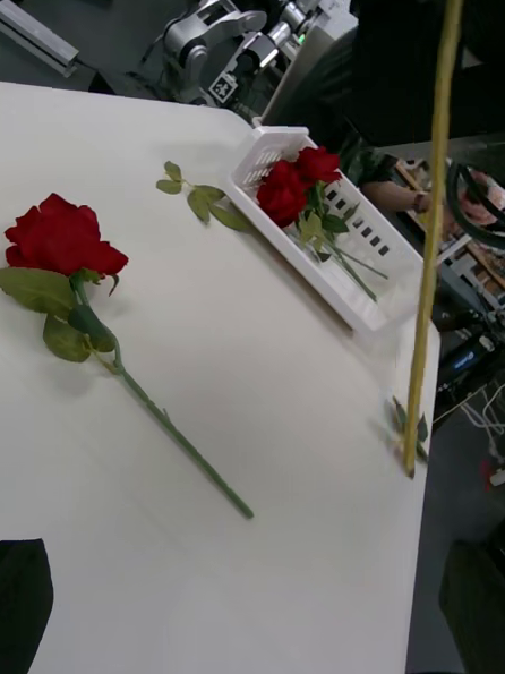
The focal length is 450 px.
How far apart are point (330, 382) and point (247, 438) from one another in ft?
0.648

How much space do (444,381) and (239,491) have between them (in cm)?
97.3

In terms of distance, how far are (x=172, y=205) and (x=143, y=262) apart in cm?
14.9

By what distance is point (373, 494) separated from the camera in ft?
1.661

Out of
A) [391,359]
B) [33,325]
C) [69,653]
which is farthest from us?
[391,359]

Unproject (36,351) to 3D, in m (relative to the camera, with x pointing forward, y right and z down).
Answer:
(0.337, -0.165, 0.011)

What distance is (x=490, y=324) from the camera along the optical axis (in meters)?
1.181

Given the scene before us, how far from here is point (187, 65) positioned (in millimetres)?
1888

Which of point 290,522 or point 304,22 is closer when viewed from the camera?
point 290,522

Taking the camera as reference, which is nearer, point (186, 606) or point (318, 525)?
point (186, 606)

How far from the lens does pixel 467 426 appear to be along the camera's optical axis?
285.2 centimetres

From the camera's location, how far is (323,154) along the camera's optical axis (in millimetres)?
790

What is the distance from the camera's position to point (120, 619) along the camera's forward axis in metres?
0.267

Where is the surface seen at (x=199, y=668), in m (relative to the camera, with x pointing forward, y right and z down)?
(0.279, -0.033, 0.210)

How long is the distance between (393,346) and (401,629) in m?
0.490

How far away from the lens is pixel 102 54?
263.9 cm

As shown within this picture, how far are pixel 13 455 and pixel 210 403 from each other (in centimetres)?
18.2

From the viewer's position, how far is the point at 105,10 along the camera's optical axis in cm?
311.6

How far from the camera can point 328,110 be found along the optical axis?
1.228 metres

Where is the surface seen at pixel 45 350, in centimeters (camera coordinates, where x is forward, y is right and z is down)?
(34.2, -16.0, 1.1)

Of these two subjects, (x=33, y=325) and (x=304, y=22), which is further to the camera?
(x=304, y=22)

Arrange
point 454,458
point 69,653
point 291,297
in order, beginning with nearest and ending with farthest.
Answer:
point 69,653 < point 291,297 < point 454,458

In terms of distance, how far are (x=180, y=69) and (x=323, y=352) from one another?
181.2 centimetres
